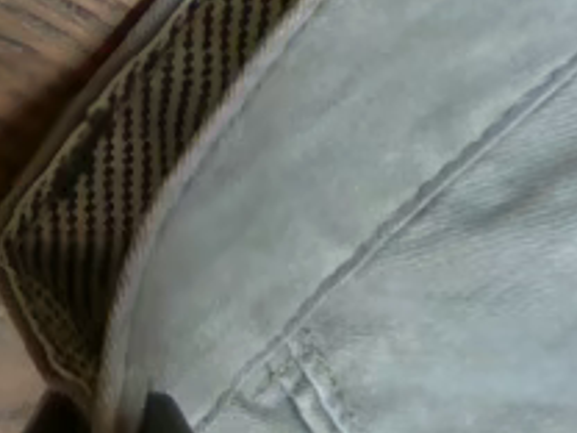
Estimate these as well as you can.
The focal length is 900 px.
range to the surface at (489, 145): 12.5 cm.
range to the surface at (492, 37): 11.5 cm.
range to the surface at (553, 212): 13.8 cm.
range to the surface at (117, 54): 9.4 cm.
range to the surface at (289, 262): 12.0 cm.
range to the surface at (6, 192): 9.8 cm.
